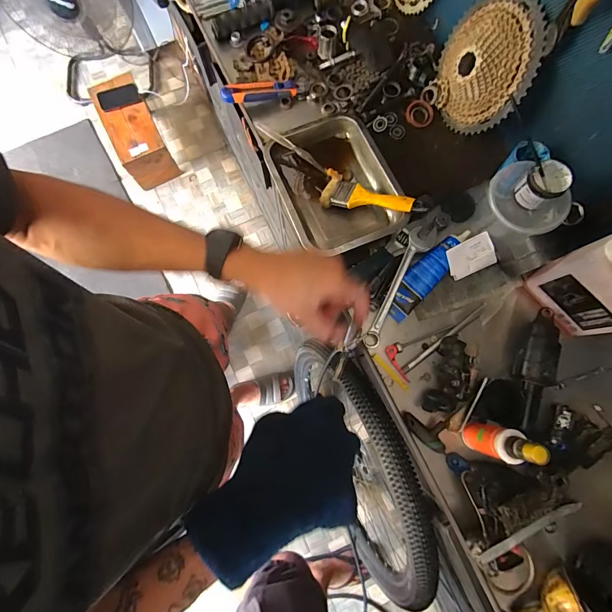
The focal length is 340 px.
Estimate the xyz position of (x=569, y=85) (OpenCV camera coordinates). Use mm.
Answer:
(390, -326, 504)

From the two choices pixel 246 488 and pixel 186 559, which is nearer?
pixel 186 559

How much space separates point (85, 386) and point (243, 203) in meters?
1.551

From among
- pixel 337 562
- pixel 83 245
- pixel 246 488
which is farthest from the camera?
pixel 337 562

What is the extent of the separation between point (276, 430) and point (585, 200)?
1.937ft

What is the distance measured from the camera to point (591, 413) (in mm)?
545

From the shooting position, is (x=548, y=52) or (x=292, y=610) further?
(x=292, y=610)

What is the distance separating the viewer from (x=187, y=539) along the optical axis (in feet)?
1.240

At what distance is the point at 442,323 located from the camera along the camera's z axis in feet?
1.911

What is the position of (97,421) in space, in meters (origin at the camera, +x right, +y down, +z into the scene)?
(-0.160, 0.088, 0.261)

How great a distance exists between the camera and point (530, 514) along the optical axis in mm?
464

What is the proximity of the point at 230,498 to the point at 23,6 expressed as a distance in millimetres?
2653

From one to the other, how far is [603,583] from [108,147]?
2.133m

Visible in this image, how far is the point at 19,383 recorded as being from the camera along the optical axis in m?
0.205

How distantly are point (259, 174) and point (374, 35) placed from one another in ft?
1.933

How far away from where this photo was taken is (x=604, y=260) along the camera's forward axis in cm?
44.1

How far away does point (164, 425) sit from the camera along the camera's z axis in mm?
363

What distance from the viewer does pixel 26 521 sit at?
0.193m

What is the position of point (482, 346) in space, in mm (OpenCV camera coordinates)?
(298, 68, 576)

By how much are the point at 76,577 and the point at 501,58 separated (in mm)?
784

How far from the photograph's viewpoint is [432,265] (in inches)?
22.92

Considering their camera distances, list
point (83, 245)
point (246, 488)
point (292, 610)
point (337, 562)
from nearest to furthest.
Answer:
1. point (83, 245)
2. point (246, 488)
3. point (292, 610)
4. point (337, 562)

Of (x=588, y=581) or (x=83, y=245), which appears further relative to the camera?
(x=588, y=581)
